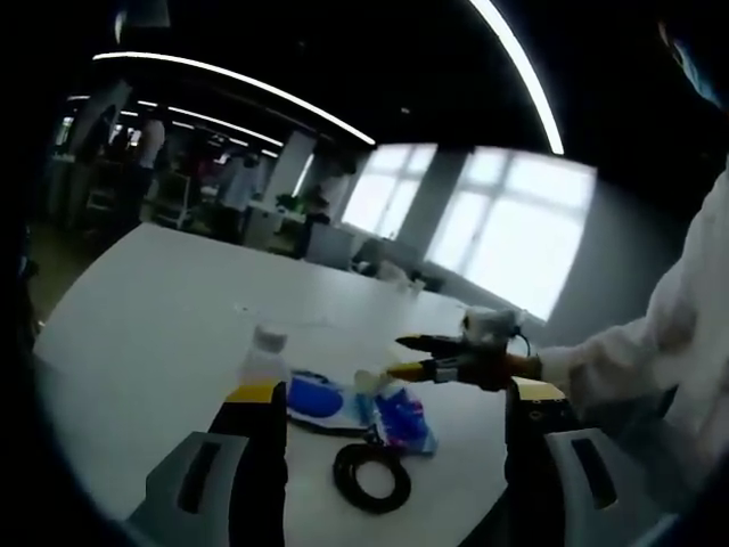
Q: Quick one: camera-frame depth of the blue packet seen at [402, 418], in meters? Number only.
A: 0.371
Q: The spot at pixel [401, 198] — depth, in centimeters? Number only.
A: 366.8
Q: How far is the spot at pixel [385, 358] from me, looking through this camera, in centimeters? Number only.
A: 59.7
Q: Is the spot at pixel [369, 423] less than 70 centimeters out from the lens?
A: Yes.
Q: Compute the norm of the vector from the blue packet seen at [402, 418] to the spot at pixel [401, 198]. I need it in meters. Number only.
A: 3.642
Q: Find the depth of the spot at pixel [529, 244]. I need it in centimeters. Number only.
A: 223.7
